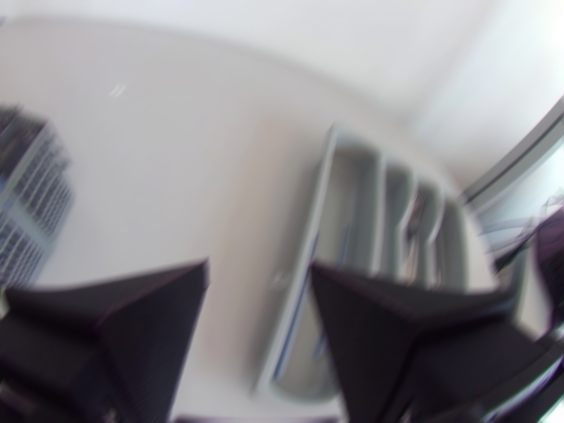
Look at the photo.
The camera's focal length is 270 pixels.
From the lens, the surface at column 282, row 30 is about 19.5 inches away.
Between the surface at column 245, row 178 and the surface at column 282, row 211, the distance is 2.5 inches.
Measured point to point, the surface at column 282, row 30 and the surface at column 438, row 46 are 14.5 inches apart.
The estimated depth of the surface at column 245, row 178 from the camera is 13.4 inches.
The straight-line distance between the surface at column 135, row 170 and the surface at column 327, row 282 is 11.0 inches.
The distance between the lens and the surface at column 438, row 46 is 18.0 inches.
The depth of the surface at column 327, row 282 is 4.0 inches.
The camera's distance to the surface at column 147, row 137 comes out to 12.5 inches.
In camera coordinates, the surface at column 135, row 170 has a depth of 11.3 inches.
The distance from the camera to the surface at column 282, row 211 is 13.2 inches.
